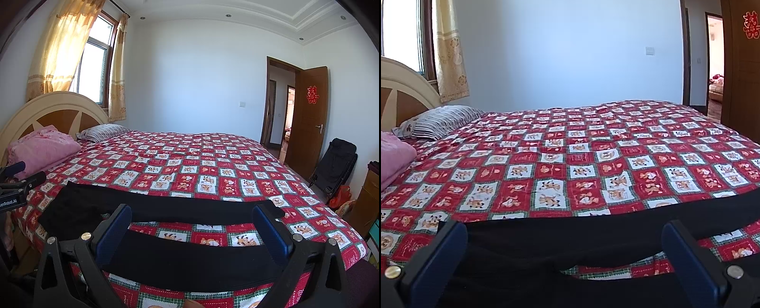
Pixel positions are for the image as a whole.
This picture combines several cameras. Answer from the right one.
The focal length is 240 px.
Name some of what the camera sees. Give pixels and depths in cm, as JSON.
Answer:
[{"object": "striped pillow", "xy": [439, 119], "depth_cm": 121.1}, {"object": "open brown door", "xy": [753, 58], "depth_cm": 192.9}]

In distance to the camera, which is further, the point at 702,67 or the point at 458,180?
the point at 702,67

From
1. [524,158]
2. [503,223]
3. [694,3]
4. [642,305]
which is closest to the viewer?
[642,305]

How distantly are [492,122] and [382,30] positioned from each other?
1056mm

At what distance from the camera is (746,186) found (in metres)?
0.543

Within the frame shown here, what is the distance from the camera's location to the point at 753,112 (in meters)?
2.113

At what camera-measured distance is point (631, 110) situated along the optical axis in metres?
1.473

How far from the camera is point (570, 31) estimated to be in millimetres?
2216

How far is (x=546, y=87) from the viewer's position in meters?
2.433

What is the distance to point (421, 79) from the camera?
4.502 feet

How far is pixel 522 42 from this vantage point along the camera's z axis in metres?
2.230

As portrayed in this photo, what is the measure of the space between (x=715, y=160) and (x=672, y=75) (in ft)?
6.737

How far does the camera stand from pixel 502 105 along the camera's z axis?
2466 millimetres

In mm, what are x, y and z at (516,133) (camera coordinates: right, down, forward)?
(-260, -98, 1099)

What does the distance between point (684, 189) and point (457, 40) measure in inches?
77.85

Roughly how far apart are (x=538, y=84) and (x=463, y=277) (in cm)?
232.0

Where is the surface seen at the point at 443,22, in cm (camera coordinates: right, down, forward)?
(-107.2, -112.3, 154.5)

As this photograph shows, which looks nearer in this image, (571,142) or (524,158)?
(524,158)
